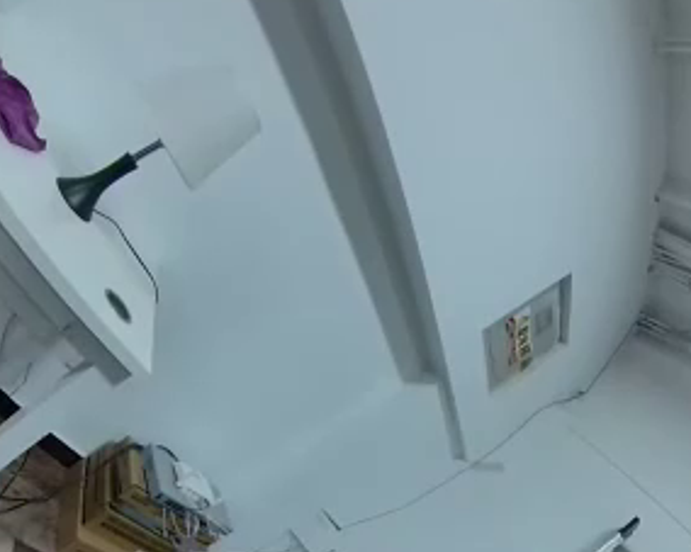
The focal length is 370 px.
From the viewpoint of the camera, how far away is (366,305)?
132.6cm

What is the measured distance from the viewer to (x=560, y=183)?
53.34 inches

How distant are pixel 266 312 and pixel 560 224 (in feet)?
3.954

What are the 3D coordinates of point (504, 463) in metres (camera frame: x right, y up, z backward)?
(0.885, -0.976, -1.724)

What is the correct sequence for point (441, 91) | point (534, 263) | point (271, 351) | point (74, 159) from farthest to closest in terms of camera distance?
point (534, 263) > point (271, 351) > point (441, 91) > point (74, 159)

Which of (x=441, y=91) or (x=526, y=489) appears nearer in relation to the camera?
(x=441, y=91)

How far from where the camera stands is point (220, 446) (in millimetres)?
1236

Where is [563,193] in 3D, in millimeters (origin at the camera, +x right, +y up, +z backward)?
(844, 360, -1377)

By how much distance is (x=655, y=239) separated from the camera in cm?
182.2

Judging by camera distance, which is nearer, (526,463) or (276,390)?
(276,390)

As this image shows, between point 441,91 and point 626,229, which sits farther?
point 626,229

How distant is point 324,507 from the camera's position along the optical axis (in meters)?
1.522

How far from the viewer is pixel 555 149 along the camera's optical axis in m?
1.290

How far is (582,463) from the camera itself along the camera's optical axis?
5.223 ft

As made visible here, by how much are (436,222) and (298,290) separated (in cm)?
48.6

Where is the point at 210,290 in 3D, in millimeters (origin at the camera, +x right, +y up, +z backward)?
(-402, -33, -1079)

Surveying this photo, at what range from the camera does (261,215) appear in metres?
1.078

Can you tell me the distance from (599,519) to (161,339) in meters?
2.084

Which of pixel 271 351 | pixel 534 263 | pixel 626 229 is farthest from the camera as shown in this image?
pixel 626 229

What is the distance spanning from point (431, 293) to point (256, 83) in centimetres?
81.9

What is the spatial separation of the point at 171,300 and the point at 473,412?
54.28 inches

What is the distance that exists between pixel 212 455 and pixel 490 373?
49.51 inches

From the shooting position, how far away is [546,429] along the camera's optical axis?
1.823 meters
